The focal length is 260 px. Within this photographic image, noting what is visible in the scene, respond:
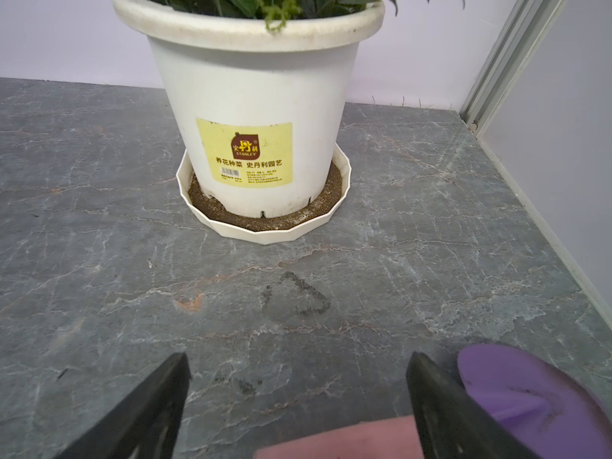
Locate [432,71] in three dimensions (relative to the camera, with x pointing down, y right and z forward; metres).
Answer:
(-0.212, 0.180, 0.372)

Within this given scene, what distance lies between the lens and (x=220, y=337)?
0.168 meters

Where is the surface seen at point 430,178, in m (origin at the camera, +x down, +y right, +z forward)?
(-0.053, 0.135, 0.286)

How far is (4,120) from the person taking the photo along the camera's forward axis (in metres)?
0.295

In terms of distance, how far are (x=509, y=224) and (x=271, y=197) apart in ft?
0.748

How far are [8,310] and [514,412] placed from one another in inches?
12.72

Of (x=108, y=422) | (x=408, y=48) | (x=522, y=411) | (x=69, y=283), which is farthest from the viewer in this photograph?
(x=408, y=48)

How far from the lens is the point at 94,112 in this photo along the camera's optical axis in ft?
1.047

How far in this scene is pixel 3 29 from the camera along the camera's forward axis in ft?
1.095

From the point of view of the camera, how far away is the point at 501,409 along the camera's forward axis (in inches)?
6.14

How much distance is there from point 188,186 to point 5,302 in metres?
0.143

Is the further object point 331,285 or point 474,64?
point 474,64

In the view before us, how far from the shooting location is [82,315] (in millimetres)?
168

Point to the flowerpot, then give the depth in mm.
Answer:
[256,100], 139 mm

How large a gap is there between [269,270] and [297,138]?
3.70 inches

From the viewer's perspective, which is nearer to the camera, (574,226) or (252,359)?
(252,359)

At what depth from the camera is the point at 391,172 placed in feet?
0.934

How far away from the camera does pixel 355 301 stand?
0.626ft
